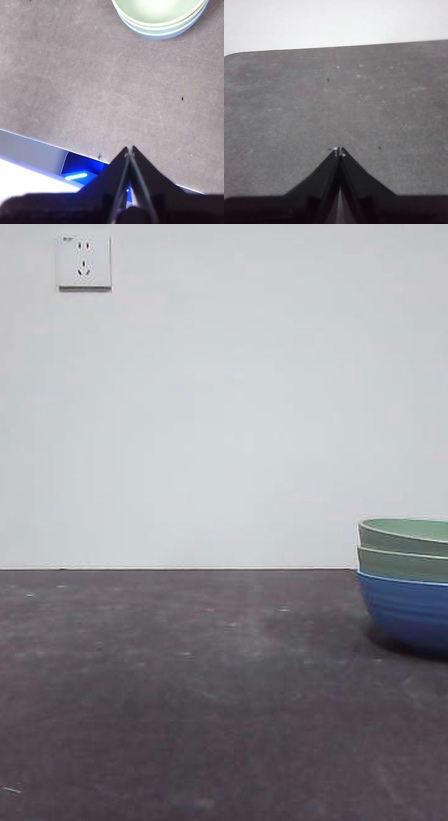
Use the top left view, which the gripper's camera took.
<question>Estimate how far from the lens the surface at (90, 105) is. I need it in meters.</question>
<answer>About 0.367 meters.</answer>
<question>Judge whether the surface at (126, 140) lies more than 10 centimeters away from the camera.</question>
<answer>yes</answer>
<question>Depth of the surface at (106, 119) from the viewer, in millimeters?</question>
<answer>Roughly 356 millimeters.</answer>
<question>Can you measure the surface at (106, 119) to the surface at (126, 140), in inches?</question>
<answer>Straight line: 1.9 inches.</answer>
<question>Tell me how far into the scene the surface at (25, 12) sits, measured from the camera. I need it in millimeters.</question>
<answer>Maybe 425 millimeters.</answer>
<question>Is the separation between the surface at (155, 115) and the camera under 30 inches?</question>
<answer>yes</answer>
